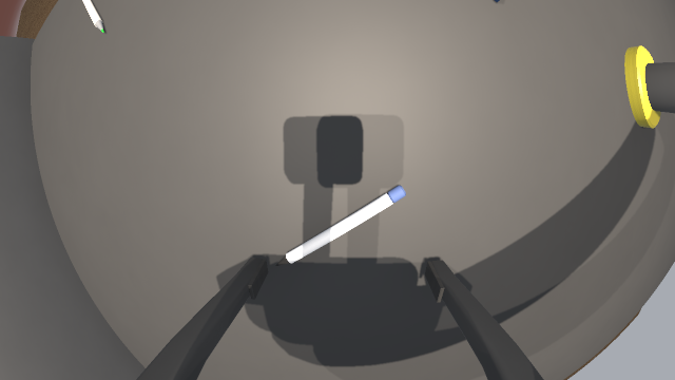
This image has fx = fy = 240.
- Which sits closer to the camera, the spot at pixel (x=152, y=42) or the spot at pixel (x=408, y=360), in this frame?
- Closer: the spot at pixel (x=152, y=42)
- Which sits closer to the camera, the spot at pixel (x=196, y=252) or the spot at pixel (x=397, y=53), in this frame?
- Closer: the spot at pixel (x=397, y=53)
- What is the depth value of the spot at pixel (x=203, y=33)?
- Looks like 11.4 centimeters.
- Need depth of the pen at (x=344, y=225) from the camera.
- Depth: 13.4 centimeters.
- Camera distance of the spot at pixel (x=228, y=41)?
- Roughly 11.6 centimeters from the viewpoint.
